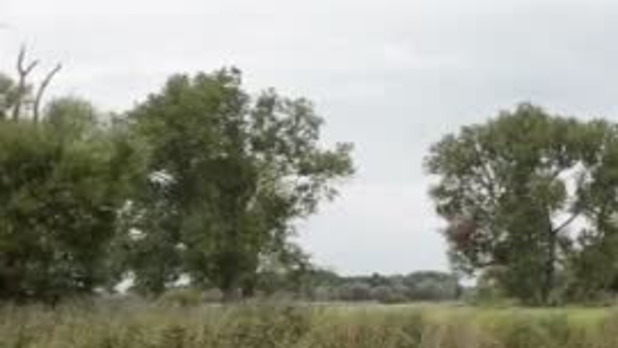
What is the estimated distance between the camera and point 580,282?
6425 cm

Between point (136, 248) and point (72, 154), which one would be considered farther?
point (136, 248)

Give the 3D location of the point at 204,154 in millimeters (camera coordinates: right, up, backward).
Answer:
(-5141, 950, -56971)

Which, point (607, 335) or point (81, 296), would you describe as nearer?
point (81, 296)

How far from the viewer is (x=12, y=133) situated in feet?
108

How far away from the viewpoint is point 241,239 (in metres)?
55.8

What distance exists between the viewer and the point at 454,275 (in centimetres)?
6960

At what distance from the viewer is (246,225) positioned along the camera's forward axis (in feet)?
186

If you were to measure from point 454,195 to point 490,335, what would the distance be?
33.6m

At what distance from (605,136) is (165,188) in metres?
25.0

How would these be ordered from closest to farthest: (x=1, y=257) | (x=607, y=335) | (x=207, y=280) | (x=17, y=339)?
(x=17, y=339) < (x=1, y=257) < (x=607, y=335) < (x=207, y=280)

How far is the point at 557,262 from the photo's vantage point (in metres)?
64.6

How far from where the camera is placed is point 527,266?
63.7 metres

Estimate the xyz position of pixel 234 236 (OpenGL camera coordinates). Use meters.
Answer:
(-3.62, -3.08, -56.03)

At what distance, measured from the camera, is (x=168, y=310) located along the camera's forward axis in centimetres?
2799

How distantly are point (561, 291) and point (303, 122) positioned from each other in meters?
17.6

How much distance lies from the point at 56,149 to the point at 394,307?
10.8 m

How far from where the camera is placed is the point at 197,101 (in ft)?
185

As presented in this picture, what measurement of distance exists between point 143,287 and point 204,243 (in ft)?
13.3

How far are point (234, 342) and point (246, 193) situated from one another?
31072 mm

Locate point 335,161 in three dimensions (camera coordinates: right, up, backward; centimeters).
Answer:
(143, 67, -6190)

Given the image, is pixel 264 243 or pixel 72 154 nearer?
pixel 72 154

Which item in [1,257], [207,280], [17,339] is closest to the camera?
[17,339]
